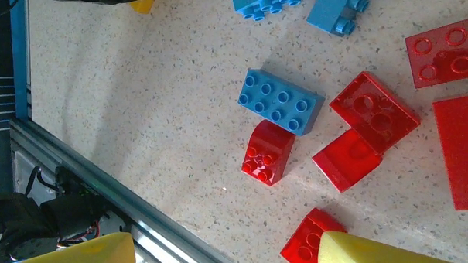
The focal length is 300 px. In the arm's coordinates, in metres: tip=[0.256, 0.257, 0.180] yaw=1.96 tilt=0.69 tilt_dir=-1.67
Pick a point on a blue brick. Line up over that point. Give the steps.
Blue brick: at (285, 104)
Going straight down, the gripper lands at: (350, 157)
Gap right in the picture ≈ -0.051 m
Gap up in the picture ≈ 0.035 m
Picture right, in the arm's axes = (cos(yaw), sin(yaw)) = (cos(1.96), sin(1.96)) = (-0.379, 0.925)
Picture up, in the arm's axes = (-sin(yaw), cos(yaw)) = (-0.925, -0.379)
Move = gap right · picture right + gap up · picture up = -0.051 · (-0.379, 0.925) + 0.035 · (-0.925, -0.379) = (-0.013, -0.060) m
Goal = tip + move = (0.256, 0.257) + (-0.013, -0.060) = (0.243, 0.197) m
Distance to move = √((-0.013)² + (-0.060)²) = 0.061 m
Lined up before the move (within 0.02 m)? 0.061 ≥ 0.02, so no
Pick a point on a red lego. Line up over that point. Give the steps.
Red lego: at (438, 52)
Going straight down, the gripper lands at: (350, 157)
Gap right in the picture ≈ 0.046 m
Gap up in the picture ≈ 0.067 m
Picture right, in the arm's axes = (cos(yaw), sin(yaw)) = (cos(1.96), sin(1.96)) = (-0.379, 0.925)
Picture up, in the arm's axes = (-sin(yaw), cos(yaw)) = (-0.925, -0.379)
Move = gap right · picture right + gap up · picture up = 0.046 · (-0.379, 0.925) + 0.067 · (-0.925, -0.379) = (-0.079, 0.017) m
Goal = tip + move = (0.256, 0.257) + (-0.079, 0.017) = (0.177, 0.274) m
Distance to move = √((-0.079)² + 0.017²) = 0.081 m
Lined up before the move (within 0.02 m)? 0.081 ≥ 0.02, so no
